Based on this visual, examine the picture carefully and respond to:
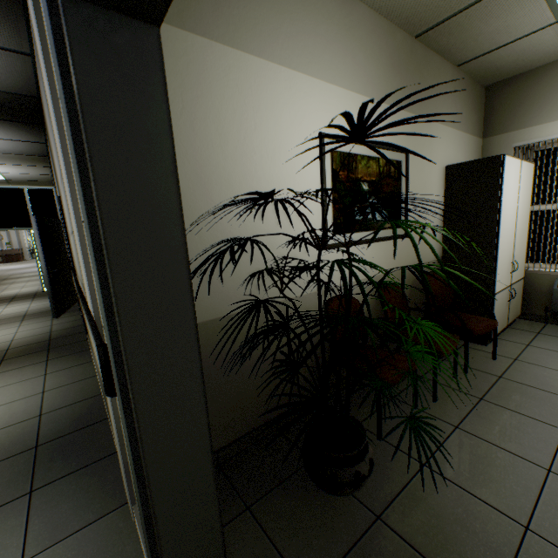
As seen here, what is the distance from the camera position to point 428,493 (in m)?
1.59

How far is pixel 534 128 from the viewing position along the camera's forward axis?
11.9 feet

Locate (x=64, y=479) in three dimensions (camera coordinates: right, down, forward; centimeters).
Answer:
(-142, 133, 184)

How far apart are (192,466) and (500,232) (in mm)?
3594

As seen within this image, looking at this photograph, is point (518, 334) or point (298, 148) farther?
point (518, 334)

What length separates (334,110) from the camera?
221cm

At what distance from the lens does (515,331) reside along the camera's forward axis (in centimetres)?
363

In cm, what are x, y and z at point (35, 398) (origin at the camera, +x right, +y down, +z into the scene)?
(-249, 122, 285)

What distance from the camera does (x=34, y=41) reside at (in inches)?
88.6

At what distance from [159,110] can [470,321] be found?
10.7 ft

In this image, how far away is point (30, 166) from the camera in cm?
643

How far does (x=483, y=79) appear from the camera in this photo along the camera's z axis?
12.2 feet

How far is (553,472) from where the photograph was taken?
65.6 inches

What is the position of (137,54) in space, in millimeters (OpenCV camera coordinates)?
(-350, -554, 689)

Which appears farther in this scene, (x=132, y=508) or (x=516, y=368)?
(x=516, y=368)

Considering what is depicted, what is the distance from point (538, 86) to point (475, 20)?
5.79 ft

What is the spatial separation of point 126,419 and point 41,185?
35.5ft

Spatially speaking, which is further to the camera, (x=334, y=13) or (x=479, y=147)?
(x=479, y=147)

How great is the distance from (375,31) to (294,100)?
4.01 ft

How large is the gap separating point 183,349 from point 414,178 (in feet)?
10.2

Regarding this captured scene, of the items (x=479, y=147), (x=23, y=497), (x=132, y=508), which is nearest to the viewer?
(x=132, y=508)

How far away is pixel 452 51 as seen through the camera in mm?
3027

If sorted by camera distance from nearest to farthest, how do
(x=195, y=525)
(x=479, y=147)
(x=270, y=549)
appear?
(x=195, y=525) → (x=270, y=549) → (x=479, y=147)
